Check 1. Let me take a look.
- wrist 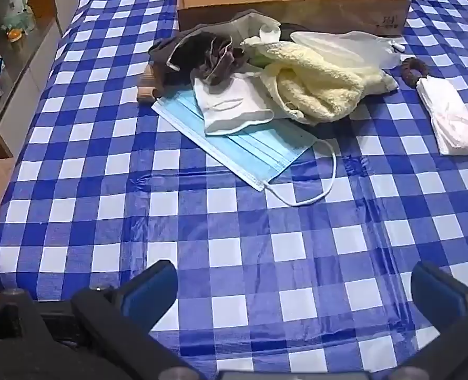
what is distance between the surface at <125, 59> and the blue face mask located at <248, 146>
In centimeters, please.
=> 24.4
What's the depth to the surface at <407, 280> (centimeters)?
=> 31.2
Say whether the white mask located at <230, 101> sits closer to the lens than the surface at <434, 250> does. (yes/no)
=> no
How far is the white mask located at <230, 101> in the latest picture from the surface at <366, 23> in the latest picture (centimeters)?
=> 25.5
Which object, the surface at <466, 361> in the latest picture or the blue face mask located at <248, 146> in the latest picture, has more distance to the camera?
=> blue face mask located at <248, 146> in the latest picture
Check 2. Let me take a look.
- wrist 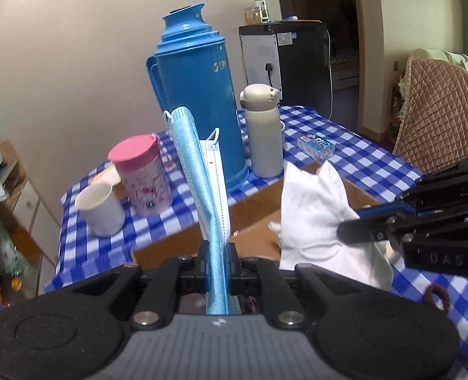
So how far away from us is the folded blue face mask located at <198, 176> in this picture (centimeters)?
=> 15.3
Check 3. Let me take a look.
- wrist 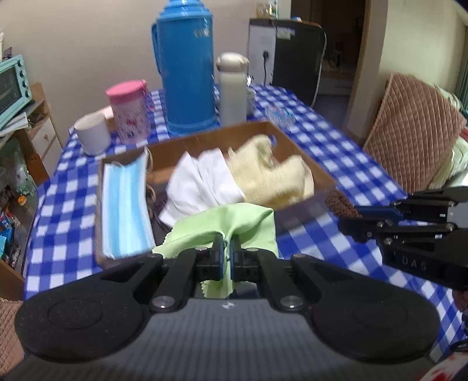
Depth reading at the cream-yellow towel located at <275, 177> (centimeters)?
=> 28.1
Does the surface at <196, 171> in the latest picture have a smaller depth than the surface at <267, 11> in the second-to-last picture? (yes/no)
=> yes
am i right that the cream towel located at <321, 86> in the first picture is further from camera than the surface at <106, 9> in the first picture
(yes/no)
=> no
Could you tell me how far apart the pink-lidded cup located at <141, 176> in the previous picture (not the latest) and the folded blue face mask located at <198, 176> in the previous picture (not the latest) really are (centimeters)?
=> 29.6
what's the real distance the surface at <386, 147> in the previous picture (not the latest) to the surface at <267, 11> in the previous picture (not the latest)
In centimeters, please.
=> 156.3
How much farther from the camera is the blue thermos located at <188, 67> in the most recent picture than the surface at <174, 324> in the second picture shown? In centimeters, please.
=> 35.3
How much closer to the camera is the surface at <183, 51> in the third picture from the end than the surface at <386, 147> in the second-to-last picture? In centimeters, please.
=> 145.7
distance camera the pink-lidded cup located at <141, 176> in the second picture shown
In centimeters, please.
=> 41.4
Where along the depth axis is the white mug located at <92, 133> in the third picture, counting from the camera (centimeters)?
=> 42.0
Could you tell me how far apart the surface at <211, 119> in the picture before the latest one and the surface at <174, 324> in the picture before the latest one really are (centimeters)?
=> 38.8
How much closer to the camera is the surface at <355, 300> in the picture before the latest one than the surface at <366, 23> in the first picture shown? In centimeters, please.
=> 44.6
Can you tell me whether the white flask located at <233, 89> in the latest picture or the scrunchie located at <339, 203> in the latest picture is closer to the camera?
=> scrunchie
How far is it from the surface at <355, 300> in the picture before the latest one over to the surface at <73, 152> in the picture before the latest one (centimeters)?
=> 123.2
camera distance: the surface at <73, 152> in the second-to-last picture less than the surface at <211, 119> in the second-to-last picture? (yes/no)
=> no
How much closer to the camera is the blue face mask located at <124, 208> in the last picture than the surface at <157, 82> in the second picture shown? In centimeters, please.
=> 11.8
